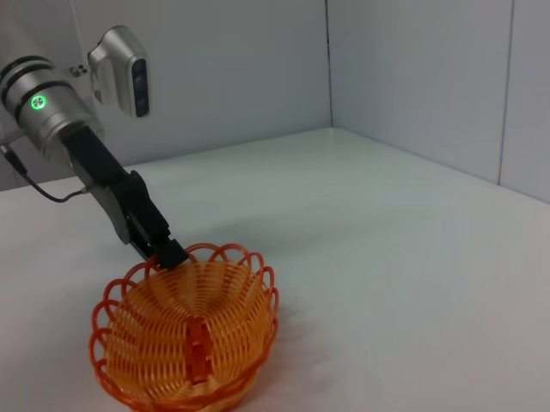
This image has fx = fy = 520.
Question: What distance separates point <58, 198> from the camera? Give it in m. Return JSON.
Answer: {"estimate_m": 0.711}

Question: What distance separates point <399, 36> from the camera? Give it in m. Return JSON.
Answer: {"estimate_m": 0.713}

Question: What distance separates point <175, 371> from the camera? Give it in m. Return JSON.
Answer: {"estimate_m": 0.351}

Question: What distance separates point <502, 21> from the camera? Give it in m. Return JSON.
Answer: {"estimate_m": 0.551}

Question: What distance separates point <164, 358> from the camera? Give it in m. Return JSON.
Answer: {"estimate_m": 0.361}

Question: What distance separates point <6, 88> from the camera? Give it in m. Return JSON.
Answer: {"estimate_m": 0.397}

